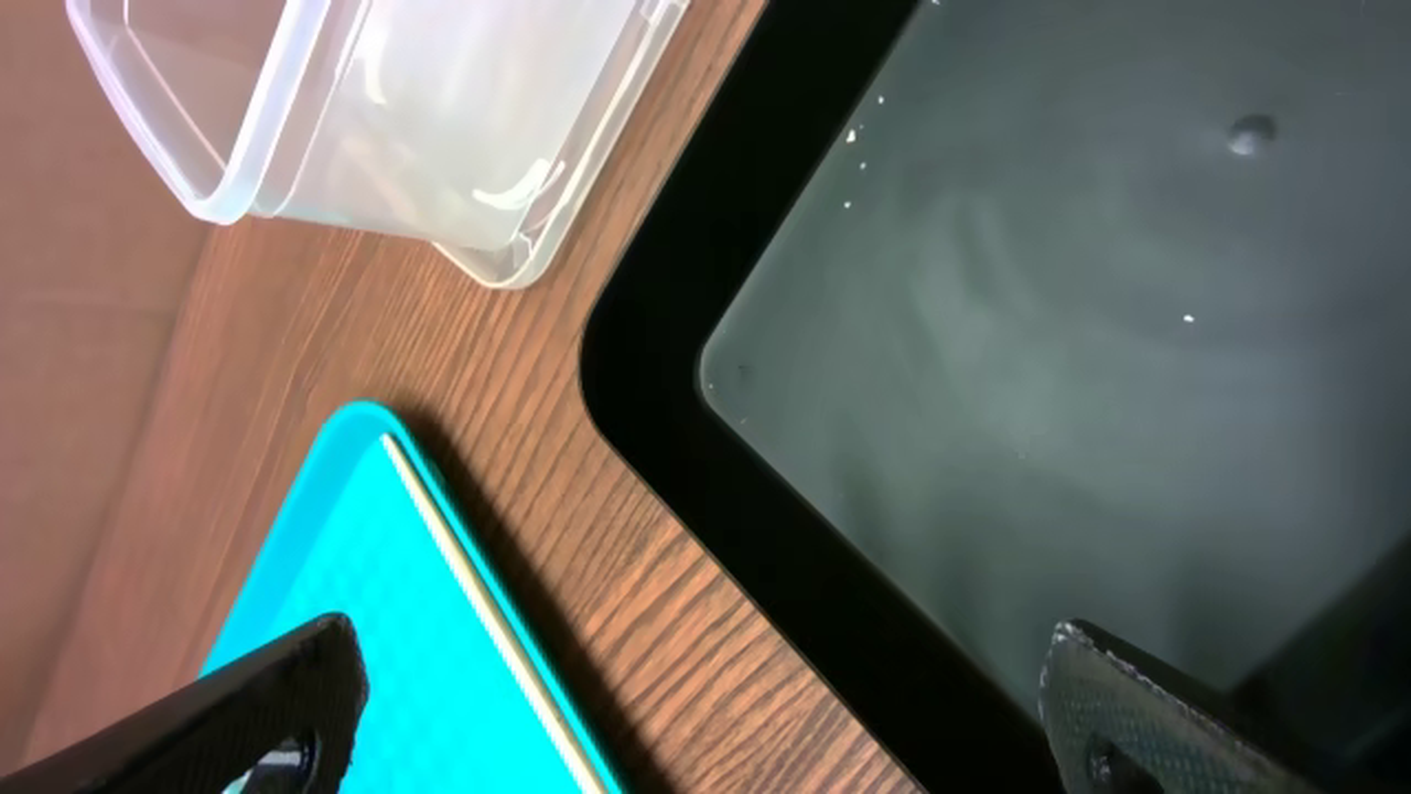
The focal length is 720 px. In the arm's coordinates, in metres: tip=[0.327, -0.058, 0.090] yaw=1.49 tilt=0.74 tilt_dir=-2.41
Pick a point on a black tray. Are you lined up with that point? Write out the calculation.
Black tray: pixel (1037, 353)
Where the gripper would land, going straight down: (923, 553)
Offset right in the image: about 0.028 m
Offset up in the image: about 0.048 m
Image right, in the arm's axes = (cos(yaw), sin(yaw)) = (cos(1.49), sin(1.49)) = (0.081, 0.997)
Image up, in the arm's axes = (-sin(yaw), cos(yaw)) = (-0.997, 0.081)
Move = offset right * image right + offset up * image up = 0.028 * (0.081, 0.997) + 0.048 * (-0.997, 0.081) = (-0.046, 0.032) m
Target = tip + move = (0.327, -0.058) + (-0.046, 0.032) = (0.281, -0.026) m
Length of the move = sqrt((-0.046)^2 + 0.032^2) = 0.056 m
Lined up (within 0.02 m)? 0.056 >= 0.02, so no
